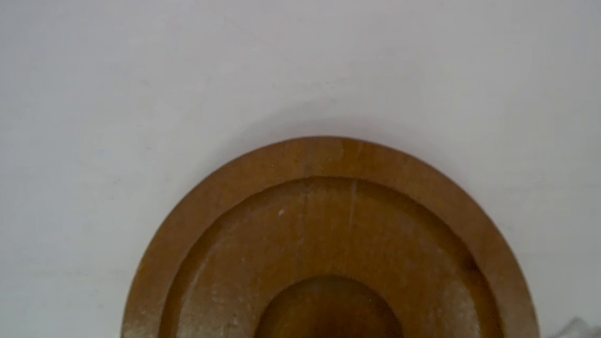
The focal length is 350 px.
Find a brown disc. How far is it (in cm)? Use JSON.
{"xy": [325, 241], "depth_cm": 9.0}
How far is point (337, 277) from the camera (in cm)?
9.0
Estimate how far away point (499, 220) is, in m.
0.10
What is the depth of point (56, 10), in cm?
10.1
